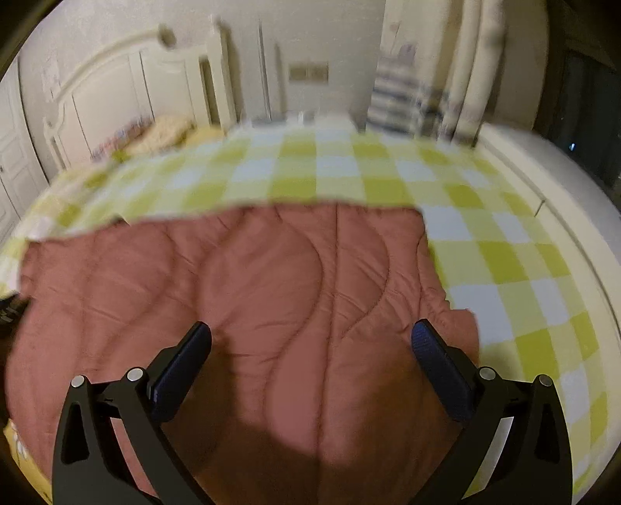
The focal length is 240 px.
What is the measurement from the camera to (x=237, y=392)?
98mm

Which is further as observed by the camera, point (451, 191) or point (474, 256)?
point (451, 191)

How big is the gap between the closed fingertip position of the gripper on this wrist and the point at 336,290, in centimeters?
2.1

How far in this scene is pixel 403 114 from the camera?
65.6cm

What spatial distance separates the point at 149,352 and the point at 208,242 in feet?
0.302

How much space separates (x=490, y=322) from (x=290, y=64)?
1118 mm

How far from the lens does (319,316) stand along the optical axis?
126 millimetres

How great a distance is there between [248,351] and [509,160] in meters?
0.476

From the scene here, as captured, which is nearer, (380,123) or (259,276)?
(259,276)

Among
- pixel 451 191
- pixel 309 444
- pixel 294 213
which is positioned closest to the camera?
pixel 309 444

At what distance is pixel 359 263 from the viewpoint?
15.2 centimetres

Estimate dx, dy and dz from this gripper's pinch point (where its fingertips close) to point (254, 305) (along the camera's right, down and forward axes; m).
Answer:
(-0.035, -0.008, 0.003)

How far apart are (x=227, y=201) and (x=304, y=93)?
91.6cm

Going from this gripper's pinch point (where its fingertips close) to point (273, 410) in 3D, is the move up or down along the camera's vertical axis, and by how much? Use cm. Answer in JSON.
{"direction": "down", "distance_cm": 3.4}

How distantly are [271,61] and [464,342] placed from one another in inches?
44.97

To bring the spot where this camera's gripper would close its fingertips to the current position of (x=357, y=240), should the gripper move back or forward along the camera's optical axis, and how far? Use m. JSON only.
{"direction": "forward", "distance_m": 0.038}

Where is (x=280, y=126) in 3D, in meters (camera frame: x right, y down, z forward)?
(-0.134, -0.513, 0.847)

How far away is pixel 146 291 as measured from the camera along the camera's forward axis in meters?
0.130

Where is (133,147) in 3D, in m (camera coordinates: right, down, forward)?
(-0.715, -0.426, 0.678)

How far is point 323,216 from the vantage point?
0.185m

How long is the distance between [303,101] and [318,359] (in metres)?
1.114

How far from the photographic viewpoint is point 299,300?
133 mm

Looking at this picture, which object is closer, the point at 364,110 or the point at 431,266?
the point at 431,266

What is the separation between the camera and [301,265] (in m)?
0.149

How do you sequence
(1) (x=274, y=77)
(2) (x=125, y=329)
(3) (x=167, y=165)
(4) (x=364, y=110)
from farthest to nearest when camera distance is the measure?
1. (4) (x=364, y=110)
2. (1) (x=274, y=77)
3. (3) (x=167, y=165)
4. (2) (x=125, y=329)

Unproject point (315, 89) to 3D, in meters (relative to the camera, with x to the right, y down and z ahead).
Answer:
(0.009, -0.742, 0.884)

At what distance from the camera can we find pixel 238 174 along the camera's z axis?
0.312 metres
